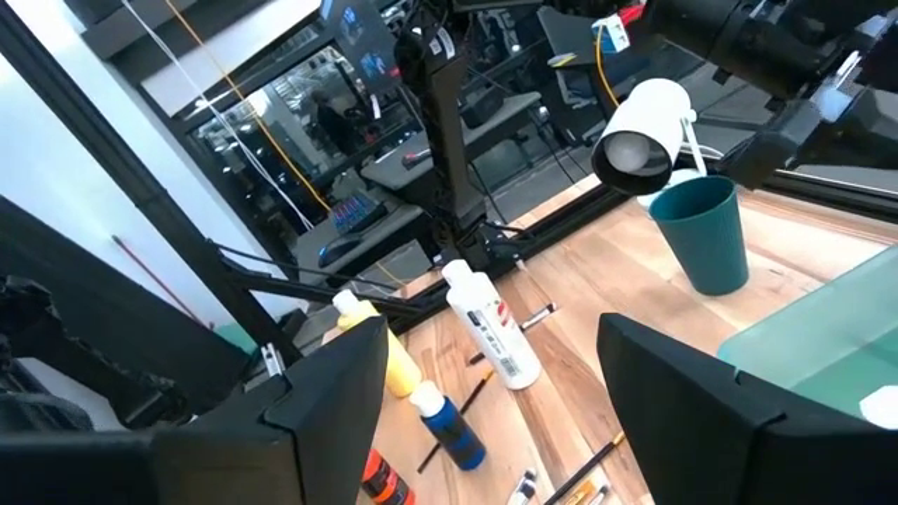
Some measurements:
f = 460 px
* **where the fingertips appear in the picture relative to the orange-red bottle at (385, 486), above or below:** Above.
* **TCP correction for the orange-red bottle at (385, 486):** Left by 0.08 metres, down by 0.31 metres.
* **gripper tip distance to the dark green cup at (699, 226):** 0.39 metres.
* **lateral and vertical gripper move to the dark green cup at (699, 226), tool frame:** Right by 0.22 metres, down by 0.07 metres.
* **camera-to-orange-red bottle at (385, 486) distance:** 0.43 metres.
